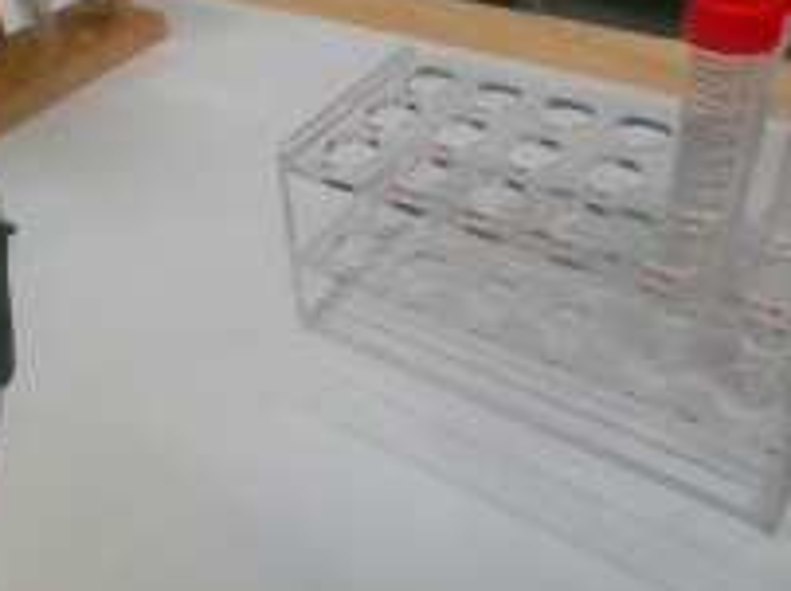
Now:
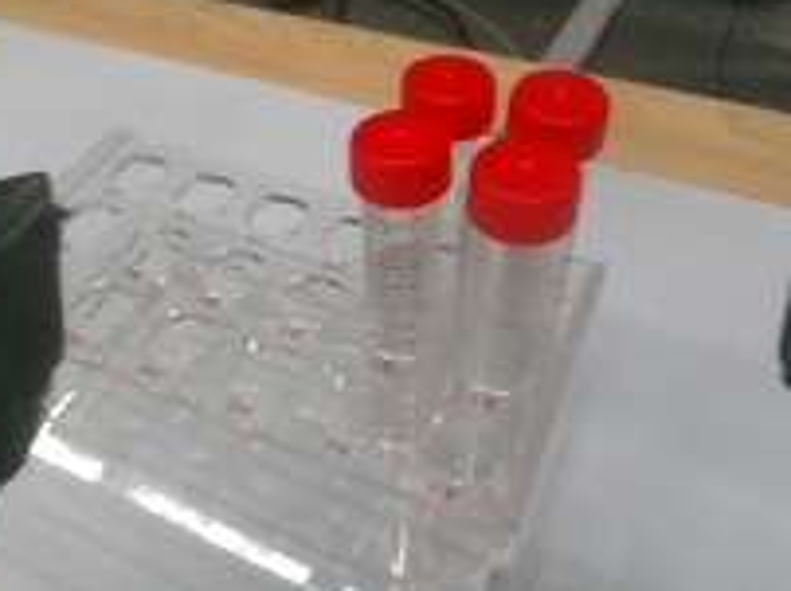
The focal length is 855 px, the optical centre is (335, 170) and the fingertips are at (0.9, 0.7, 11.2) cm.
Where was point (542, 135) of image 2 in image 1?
out of view
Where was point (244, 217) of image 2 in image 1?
[534, 114]
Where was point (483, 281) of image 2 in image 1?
out of view
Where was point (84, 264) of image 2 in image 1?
[391, 143]
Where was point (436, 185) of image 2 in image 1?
[768, 39]
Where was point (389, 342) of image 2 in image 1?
[693, 201]
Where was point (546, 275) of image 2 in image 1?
out of view
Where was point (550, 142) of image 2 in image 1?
out of view
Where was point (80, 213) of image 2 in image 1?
[384, 106]
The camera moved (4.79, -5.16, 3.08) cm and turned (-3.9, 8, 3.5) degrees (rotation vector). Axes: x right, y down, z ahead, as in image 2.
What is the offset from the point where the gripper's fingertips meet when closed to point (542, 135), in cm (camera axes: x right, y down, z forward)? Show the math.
Match in image 1: out of view, so can't triangulate
Depth by eye ≈ 17.2 cm
Right of the camera = (x - centre x) × depth / focal length = (542 - 335) × 17.2 / 855 = 4.2 cm
Down from the camera = (y - centre y) × depth / focal length = (135 - 170) × 17.2 / 855 = -0.7 cm
From the fingertips = (right, down, depth) - fingertips = (4.2, -0.7, 17.2) - (0.9, 0.7, 11.2) = (3.3, -1.4, 6.0) cm
If I closed now, would that point be between the fingertips? no
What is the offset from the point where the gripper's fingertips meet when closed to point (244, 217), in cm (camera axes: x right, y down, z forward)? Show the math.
Match in image 1: (534, 114)
Lens distortion: small
With the camera's turn undone = (534, 114) rotated by (3.9, -8, -3.5) degrees = (407, 49)
Parallax in y = 49 - 217 = -168 px
Pixels from centre = 49 - 170 = -121 px
Depth = (focal length × move down - pixels from centre × move ahead) / parallax = (855 × (-5.16) - (-121) × 3.08) / (-168) = (-4411.8 - (-372.68)) / (-168) = -4039.12 / (-168) = 24.0 cm
Right of the camera = (x - centre x) × depth / focal length = (244 - 335) × 24.0 / 855 = -2.6 cm
Down from the camera = (y - centre y) × depth / focal length = (217 - 170) × 24.0 / 855 = 1.3 cm
From the fingertips = (right, down, depth) - fingertips = (-2.6, 1.3, 24.0) - (0.9, 0.7, 11.2) = (-3.5, 0.6, 12.8) cm
If I closed now, would that point be between the fingertips? no
